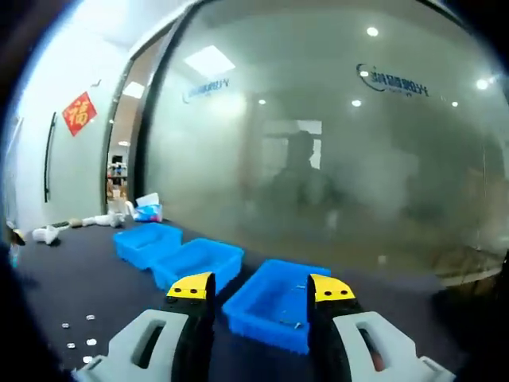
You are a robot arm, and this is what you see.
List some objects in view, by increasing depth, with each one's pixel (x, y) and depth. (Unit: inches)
blue plastic bin: [270, 309], 8.8 in
blue plastic bin: [199, 255], 13.6 in
blue plastic bin: [141, 246], 13.9 in
blue tissue pack: [149, 212], 21.2 in

